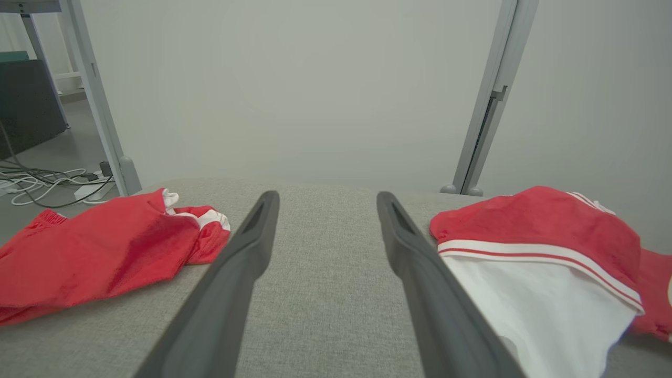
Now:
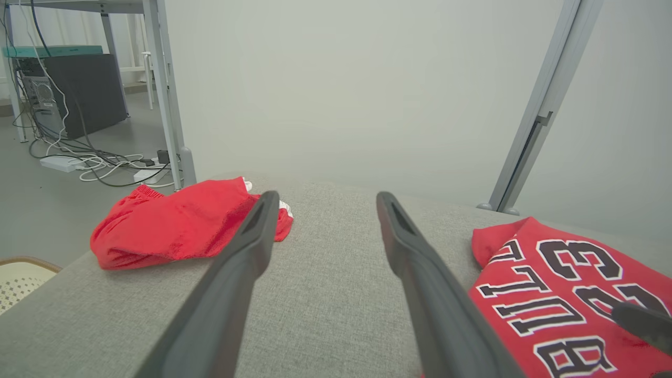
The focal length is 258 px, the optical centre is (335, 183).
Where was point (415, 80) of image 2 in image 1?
[366, 63]
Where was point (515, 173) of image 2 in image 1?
[476, 152]
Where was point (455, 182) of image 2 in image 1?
[418, 167]
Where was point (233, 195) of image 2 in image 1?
[142, 215]
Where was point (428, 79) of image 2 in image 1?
[379, 61]
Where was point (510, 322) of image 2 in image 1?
hidden
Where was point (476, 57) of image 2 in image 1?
[427, 34]
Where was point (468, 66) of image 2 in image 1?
[419, 44]
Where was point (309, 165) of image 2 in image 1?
[265, 164]
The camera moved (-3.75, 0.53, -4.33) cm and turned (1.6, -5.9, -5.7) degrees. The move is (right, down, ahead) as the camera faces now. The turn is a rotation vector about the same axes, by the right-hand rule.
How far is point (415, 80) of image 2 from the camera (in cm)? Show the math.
Match in image 1: (366, 63)
Lens distortion: small
With the camera's turn undone = (366, 63) rotated by (-1.6, 5.9, 5.7) degrees = (404, 74)
Parallax in x = 404 − 415 = -11 px
Pixels from centre = 404 − 335 = 69 px
Depth = (focal length × move right − pixels from centre × move ahead) / parallax = (258 × (-3.75) − 69 × (-4.33)) / (-11) = (-967.5 − (-298.77)) / (-11) = -668.73 / (-11) = 60.8 cm
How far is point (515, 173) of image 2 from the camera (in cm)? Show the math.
Match in image 1: (476, 152)
Lens distortion: small
With the camera's turn undone = (476, 152) rotated by (-1.6, 5.9, 5.7) degrees = (515, 174)
Parallax in y = 174 − 173 = 1 px, too small to triangulate
Estimated depth ≈ 66.4 cm
